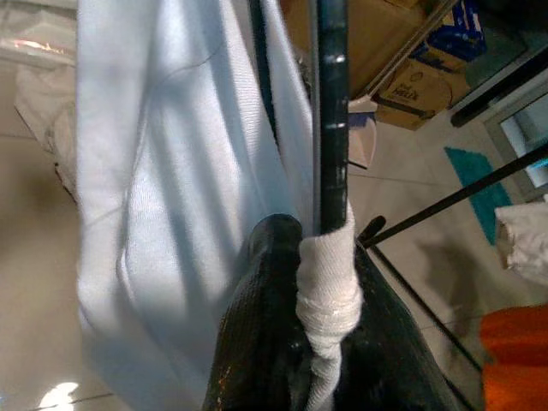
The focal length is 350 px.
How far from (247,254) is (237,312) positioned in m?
0.030

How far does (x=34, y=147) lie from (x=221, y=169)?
2.912 ft

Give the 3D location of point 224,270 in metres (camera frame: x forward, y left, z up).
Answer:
(0.098, 0.014, -0.019)

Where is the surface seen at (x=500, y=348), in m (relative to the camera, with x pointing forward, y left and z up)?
(0.895, -0.592, -0.380)

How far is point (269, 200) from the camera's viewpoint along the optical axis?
95mm

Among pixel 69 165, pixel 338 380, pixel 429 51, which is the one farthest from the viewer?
pixel 429 51

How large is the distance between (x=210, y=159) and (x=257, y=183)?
17mm

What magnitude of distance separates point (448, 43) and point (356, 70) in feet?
1.005

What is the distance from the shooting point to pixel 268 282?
6.3 centimetres

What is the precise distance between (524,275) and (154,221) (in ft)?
3.027

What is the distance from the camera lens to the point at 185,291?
105mm

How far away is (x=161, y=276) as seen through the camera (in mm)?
109

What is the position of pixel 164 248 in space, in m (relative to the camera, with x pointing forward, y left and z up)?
(0.109, 0.034, -0.015)

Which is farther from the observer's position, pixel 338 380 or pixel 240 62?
pixel 240 62

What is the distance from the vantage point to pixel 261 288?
0.062 metres

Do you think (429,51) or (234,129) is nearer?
(234,129)

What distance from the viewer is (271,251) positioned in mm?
72

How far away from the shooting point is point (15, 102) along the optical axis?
805mm

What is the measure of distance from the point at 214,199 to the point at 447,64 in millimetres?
1428

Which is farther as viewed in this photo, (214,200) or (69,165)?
(69,165)

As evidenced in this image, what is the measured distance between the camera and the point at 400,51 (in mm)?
1093

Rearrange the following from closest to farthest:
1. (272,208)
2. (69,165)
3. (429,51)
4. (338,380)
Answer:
(338,380)
(272,208)
(69,165)
(429,51)

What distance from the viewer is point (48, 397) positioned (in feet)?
2.008
